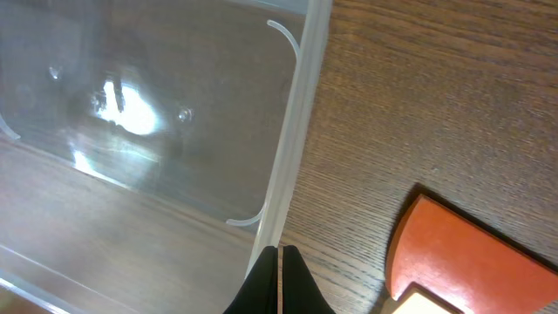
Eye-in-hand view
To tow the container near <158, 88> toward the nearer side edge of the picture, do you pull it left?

yes

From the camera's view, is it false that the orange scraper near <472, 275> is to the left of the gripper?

yes

